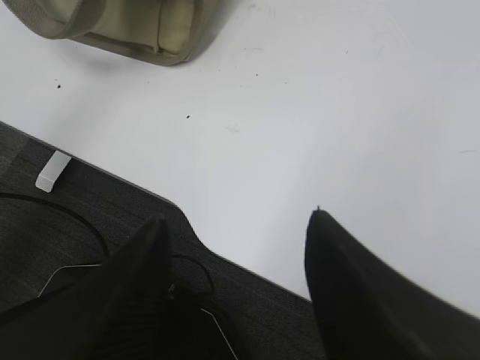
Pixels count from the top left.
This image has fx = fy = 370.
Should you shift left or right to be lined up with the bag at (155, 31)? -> left
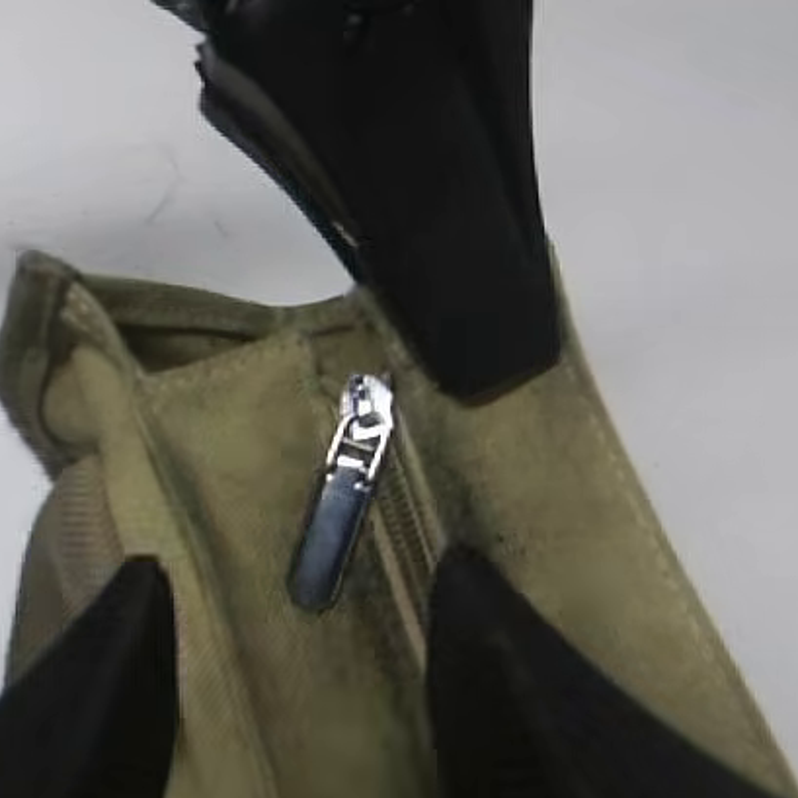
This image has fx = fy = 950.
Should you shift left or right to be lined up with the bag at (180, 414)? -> left
